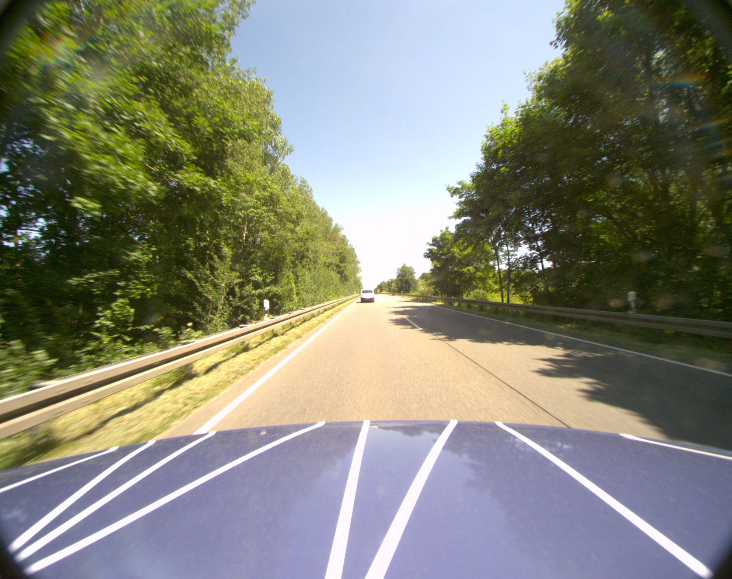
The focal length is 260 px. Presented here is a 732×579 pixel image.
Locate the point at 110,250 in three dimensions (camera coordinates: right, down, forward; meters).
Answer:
(-6.46, -1.04, 6.46)

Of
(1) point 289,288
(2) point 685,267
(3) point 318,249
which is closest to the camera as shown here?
(2) point 685,267

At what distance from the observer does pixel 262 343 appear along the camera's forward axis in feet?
25.5

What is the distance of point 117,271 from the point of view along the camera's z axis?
25.1 feet

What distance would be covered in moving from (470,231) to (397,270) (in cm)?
5550

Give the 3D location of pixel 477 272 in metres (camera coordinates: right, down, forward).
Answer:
(10.00, -1.84, 23.39)

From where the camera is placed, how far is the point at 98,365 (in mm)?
5896

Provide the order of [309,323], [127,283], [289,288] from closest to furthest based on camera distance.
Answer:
1. [127,283]
2. [309,323]
3. [289,288]

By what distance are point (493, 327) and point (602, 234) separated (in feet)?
30.8

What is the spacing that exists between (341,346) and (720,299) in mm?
14146

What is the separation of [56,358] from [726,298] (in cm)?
1941

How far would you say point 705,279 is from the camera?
7.79 meters

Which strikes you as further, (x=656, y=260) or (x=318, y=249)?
(x=318, y=249)

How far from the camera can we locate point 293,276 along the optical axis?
2123 cm

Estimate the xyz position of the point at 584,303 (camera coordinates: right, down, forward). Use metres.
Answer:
(9.94, 0.49, 11.78)

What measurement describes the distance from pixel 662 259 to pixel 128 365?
15458 millimetres

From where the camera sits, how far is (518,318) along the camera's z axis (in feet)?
40.0

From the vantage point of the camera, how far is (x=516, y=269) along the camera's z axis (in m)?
17.7

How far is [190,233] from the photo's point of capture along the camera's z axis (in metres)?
8.70

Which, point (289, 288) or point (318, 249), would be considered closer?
point (289, 288)

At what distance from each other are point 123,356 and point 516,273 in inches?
805

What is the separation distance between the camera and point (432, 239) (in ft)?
109

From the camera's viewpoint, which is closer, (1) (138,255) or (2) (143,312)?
(1) (138,255)
